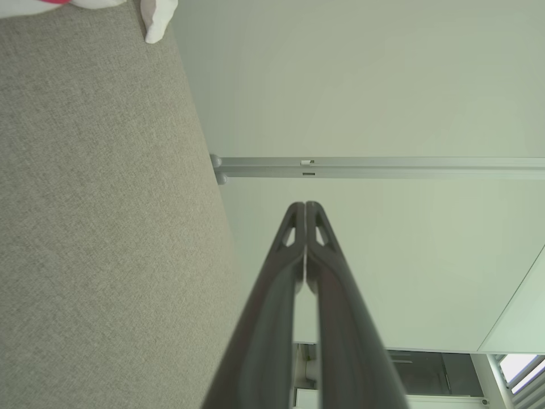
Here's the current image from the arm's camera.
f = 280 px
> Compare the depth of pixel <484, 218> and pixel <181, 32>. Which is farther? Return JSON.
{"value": "pixel <484, 218>"}
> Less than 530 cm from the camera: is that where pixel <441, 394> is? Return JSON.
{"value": true}
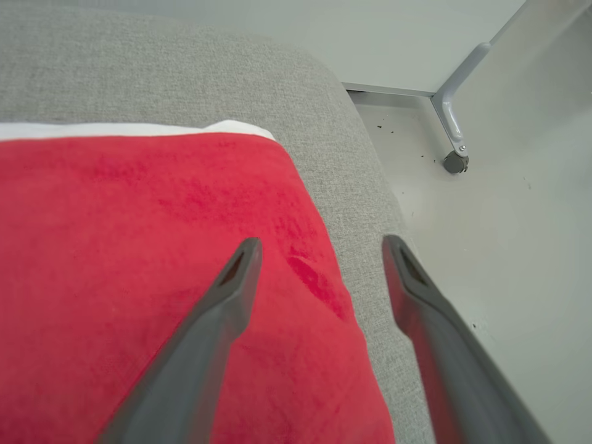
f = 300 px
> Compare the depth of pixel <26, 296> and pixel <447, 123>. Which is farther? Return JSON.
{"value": "pixel <447, 123>"}
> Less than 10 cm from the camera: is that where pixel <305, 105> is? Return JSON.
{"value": false}
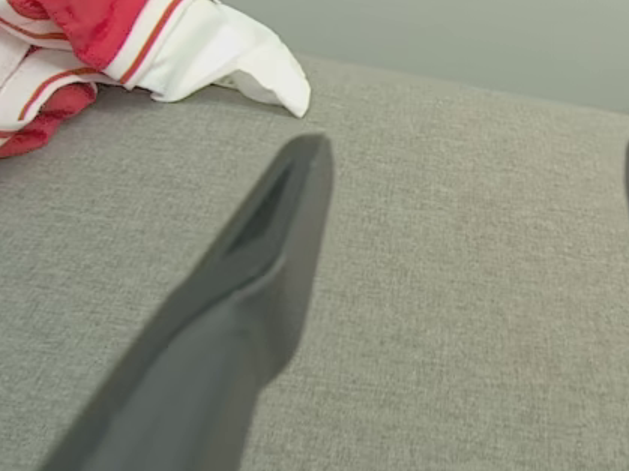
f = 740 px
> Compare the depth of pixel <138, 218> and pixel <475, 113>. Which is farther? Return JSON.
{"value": "pixel <475, 113>"}
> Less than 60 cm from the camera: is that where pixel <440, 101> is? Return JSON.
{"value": true}
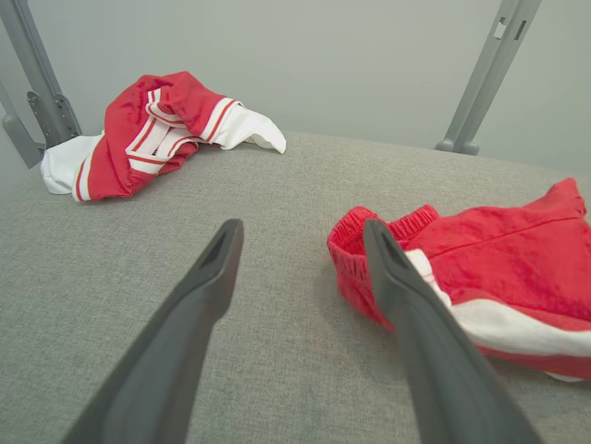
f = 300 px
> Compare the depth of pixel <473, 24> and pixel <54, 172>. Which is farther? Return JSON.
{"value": "pixel <473, 24>"}
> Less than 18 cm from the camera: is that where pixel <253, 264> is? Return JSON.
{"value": false}
